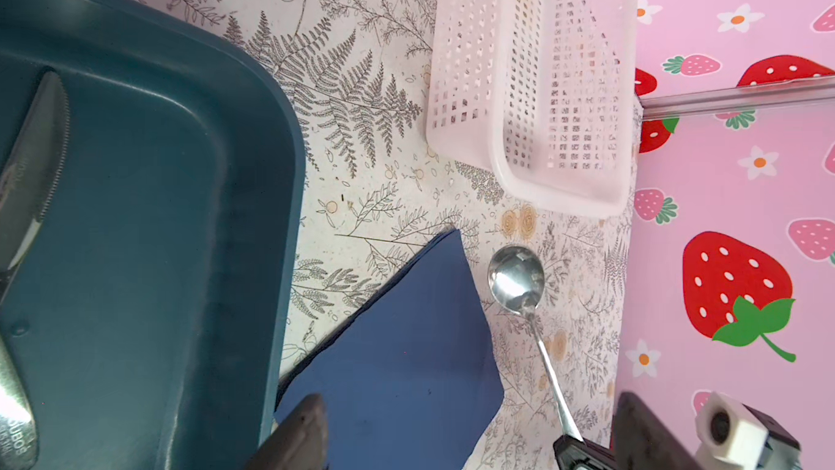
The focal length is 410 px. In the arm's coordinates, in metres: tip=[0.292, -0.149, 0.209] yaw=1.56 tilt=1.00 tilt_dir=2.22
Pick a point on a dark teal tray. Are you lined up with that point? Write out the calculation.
Dark teal tray: pixel (149, 294)
Where the gripper would land, going straight down: (174, 303)
Gap right in the picture ≈ -0.011 m
Gap up in the picture ≈ 0.006 m
Picture right, in the arm's axes = (cos(yaw), sin(yaw)) = (cos(1.56), sin(1.56)) = (0.011, 1.000)
Picture up, in the arm's axes = (-sin(yaw), cos(yaw)) = (-1.000, 0.011)
Move = gap right × picture right + gap up × picture up = -0.011 × (0.011, 1.000) + 0.006 × (-1.000, 0.011) = (-0.006, -0.011) m
Goal = tip + move = (0.292, -0.149) + (-0.006, -0.011) = (0.286, -0.160) m
Length of the move = √((-0.006)² + (-0.011)²) = 0.013 m
Lined up (within 0.02 m)? 0.013 < 0.02, so yes
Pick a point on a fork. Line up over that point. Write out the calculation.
Fork: pixel (2, 401)
Where the gripper would land, going straight down: (174, 303)
Gap right in the picture ≈ -0.059 m
Gap up in the picture ≈ -0.027 m
Picture right, in the arm's axes = (cos(yaw), sin(yaw)) = (cos(1.56), sin(1.56)) = (0.011, 1.000)
Picture up, in the arm's axes = (-sin(yaw), cos(yaw)) = (-1.000, 0.011)
Move = gap right × picture right + gap up × picture up = -0.059 × (0.011, 1.000) + (-0.027) × (-1.000, 0.011) = (0.026, -0.059) m
Goal = tip + move = (0.292, -0.149) + (0.026, -0.059) = (0.318, -0.208) m
Length of the move = √(0.026² + (-0.059)²) = 0.064 m
Lined up to begin with (within 0.02 m)? 0.064 ≥ 0.02, so no
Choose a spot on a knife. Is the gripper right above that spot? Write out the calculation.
Knife: pixel (14, 215)
Where the gripper would land, going straight down: (174, 303)
Gap right in the picture ≈ -0.058 m
Gap up in the picture ≈ 0.043 m
Picture right, in the arm's axes = (cos(yaw), sin(yaw)) = (cos(1.56), sin(1.56)) = (0.011, 1.000)
Picture up, in the arm's axes = (-sin(yaw), cos(yaw)) = (-1.000, 0.011)
Move = gap right × picture right + gap up × picture up = -0.058 × (0.011, 1.000) + 0.043 × (-1.000, 0.011) = (-0.044, -0.058) m
Goal = tip + move = (0.292, -0.149) + (-0.044, -0.058) = (0.248, -0.207) m
Length of the move = √((-0.044)² + (-0.058)²) = 0.073 m
Lined up (within 0.02 m)? 0.073 ≥ 0.02, so no
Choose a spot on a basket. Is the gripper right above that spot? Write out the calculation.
Basket: pixel (533, 98)
Where the gripper would land, going straight down: (174, 303)
Gap right in the picture ≈ 0.358 m
Gap up in the picture ≈ 0.174 m
Picture right, in the arm's axes = (cos(yaw), sin(yaw)) = (cos(1.56), sin(1.56)) = (0.011, 1.000)
Picture up, in the arm's axes = (-sin(yaw), cos(yaw)) = (-1.000, 0.011)
Move = gap right × picture right + gap up × picture up = 0.358 × (0.011, 1.000) + 0.174 × (-1.000, 0.011) = (-0.170, 0.360) m
Goal = tip + move = (0.292, -0.149) + (-0.170, 0.360) = (0.122, 0.211) m
Length of the move = √((-0.170)² + 0.360²) = 0.398 m
Lined up (within 0.02 m)? 0.398 ≥ 0.02, so no
